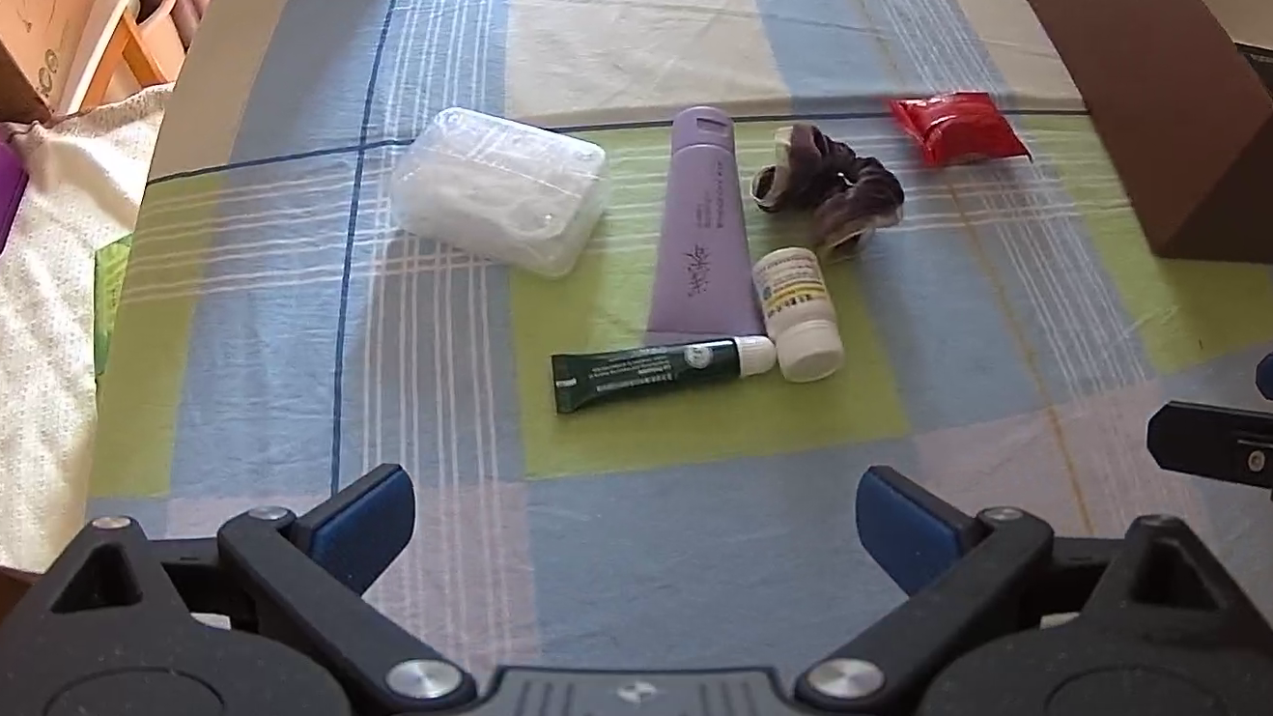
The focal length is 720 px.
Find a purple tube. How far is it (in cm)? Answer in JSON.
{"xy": [707, 227], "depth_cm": 29.6}
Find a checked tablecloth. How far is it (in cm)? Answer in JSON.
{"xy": [845, 3], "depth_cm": 41.4}
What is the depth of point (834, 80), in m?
0.374
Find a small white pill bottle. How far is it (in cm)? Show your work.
Pixel: (798, 314)
Edges: (782, 248), (816, 381)
Span in pixels = √((816 − 782)² + (381 − 248)²) = 137 px
Real span ≈ 5.4 cm
Depth = focal length × real span ÷ span in pixels = 720 × 5.4 ÷ 137 = 28.4 cm
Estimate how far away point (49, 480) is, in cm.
49.4
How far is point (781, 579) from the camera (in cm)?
23.7
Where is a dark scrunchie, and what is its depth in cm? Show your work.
Pixel: (831, 187)
Edges: (774, 163), (889, 226)
Span in pixels = √((889 − 774)² + (226 − 163)²) = 131 px
Real span ≈ 5.5 cm
Depth = focal length × real span ÷ span in pixels = 720 × 5.5 ÷ 131 = 30.2 cm
